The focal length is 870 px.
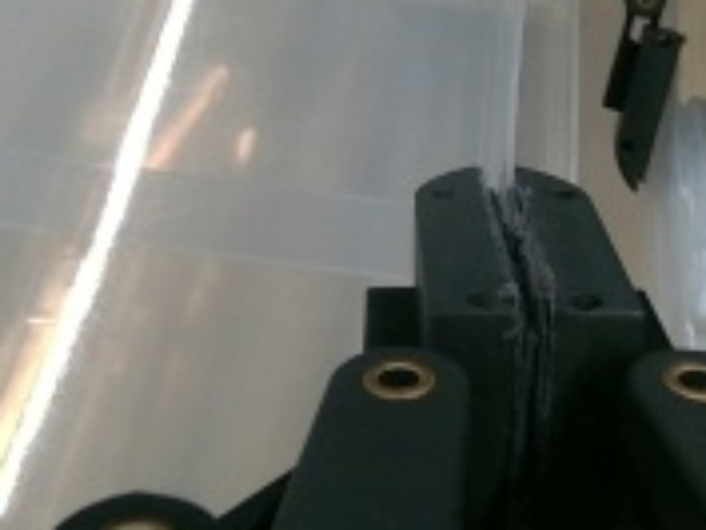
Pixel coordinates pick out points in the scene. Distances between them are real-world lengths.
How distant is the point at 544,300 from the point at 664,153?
0.158m

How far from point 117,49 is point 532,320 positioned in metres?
0.232

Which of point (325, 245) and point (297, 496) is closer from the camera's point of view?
point (297, 496)

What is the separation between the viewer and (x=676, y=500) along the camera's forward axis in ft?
0.208

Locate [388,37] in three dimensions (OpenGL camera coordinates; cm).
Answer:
(1.3, 7.8, -29.1)

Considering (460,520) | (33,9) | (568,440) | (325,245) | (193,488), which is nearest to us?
(460,520)

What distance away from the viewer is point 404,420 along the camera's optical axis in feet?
0.226

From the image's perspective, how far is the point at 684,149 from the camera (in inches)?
8.60

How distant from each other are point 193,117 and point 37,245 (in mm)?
60

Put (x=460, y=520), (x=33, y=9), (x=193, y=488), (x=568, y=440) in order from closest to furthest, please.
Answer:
1. (x=460, y=520)
2. (x=568, y=440)
3. (x=193, y=488)
4. (x=33, y=9)

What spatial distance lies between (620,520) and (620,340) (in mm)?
16

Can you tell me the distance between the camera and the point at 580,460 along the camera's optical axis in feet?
0.269

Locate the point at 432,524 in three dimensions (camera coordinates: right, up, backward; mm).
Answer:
(5, -17, -58)

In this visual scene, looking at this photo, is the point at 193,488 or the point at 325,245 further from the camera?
the point at 325,245

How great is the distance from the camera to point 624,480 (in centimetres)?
8.0

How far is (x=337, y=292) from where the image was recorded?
250 mm

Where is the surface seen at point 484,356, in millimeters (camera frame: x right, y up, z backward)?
(13, -8, -82)

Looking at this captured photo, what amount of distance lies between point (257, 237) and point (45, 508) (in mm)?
89

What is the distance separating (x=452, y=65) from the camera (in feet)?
0.944

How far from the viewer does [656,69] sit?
0.205 metres

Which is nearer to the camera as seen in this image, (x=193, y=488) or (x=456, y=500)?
(x=456, y=500)

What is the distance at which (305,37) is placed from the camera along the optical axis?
0.948ft
